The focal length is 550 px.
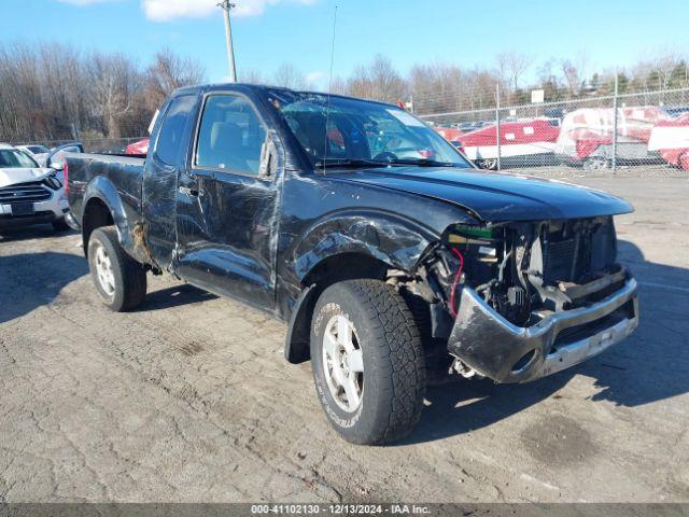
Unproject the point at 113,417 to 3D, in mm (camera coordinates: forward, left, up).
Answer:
(3318, 1396, -960)

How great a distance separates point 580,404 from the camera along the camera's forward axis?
342 cm

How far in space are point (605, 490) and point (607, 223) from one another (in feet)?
5.03

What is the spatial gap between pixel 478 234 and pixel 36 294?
211 inches

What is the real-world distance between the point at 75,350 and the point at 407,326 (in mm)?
3016

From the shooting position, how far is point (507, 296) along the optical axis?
259 centimetres

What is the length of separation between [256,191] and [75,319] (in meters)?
2.82

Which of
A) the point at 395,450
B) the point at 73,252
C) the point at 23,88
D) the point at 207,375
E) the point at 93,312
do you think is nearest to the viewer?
the point at 395,450

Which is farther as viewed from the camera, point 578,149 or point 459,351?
point 578,149

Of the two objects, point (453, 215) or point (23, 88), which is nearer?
point (453, 215)

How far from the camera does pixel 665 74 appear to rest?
24578mm

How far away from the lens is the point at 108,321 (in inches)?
201

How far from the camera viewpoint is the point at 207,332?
474 cm

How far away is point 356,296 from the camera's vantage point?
2.78 m

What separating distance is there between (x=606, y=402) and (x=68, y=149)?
1940cm

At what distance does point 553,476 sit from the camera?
2.71m

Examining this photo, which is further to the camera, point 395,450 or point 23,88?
point 23,88

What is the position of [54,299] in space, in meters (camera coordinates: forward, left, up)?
(5.86, 3.10, -0.44)

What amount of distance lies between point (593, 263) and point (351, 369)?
1551 millimetres

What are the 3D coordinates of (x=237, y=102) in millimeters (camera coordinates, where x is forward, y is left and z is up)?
(3807, 743, 1079)

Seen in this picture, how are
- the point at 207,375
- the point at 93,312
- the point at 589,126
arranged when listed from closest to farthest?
the point at 207,375 < the point at 93,312 < the point at 589,126

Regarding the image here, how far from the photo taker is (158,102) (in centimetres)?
5038

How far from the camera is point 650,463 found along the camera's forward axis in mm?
2799
